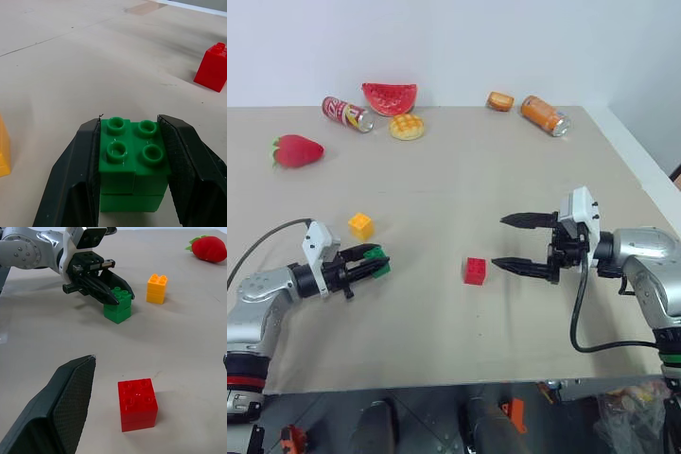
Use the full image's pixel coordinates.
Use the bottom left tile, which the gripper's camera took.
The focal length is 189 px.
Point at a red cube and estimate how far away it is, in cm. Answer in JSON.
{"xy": [137, 404], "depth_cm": 14.8}
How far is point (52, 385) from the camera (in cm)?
6.5
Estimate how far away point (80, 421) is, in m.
0.075
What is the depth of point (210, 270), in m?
0.466
